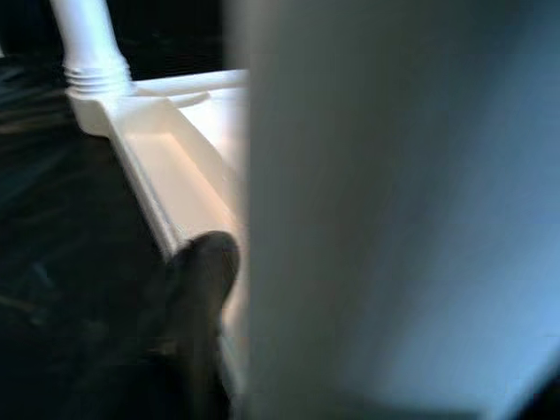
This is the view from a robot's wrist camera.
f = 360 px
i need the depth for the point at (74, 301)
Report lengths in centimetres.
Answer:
13.6 cm
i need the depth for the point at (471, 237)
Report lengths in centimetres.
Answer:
4.7 cm
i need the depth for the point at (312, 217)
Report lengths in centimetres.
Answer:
6.1 cm
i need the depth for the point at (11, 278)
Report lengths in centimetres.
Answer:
14.3 cm
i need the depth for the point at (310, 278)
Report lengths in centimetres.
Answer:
6.1 cm
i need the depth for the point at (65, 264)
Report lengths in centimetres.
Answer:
15.1 cm
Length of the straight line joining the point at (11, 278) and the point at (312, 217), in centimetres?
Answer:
14.3 cm
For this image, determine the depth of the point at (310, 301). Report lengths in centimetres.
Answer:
6.1 cm
